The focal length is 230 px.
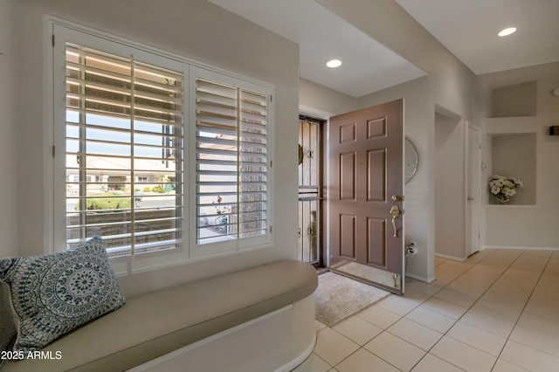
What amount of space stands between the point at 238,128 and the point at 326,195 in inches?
77.7

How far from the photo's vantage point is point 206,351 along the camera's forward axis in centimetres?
123

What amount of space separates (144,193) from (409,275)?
3.21 meters

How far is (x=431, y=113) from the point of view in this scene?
278cm

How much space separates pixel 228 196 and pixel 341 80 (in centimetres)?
224

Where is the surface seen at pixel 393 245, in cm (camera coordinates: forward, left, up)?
(250, -126, -66)

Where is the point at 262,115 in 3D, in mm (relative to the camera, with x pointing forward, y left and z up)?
(1841, 138, 571)

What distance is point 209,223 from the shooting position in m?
1.60

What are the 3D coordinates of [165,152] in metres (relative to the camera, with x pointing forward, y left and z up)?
(1.43, 0.72, 0.21)

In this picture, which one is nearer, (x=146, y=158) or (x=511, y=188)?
(x=146, y=158)

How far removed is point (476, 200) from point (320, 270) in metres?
3.10

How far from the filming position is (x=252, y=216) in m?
1.83

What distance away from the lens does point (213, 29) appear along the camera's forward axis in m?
1.59

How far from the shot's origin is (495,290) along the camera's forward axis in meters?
2.60

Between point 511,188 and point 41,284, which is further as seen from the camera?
point 511,188

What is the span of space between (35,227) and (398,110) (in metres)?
2.97

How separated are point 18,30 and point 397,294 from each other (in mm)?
3506

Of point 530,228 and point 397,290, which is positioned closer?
point 397,290

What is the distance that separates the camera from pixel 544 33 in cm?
286

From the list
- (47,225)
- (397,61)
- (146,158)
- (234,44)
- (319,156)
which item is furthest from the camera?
(319,156)

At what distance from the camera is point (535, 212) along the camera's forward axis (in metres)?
4.12

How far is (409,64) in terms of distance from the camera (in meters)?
2.47

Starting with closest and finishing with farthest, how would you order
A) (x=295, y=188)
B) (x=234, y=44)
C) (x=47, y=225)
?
(x=47, y=225) < (x=234, y=44) < (x=295, y=188)
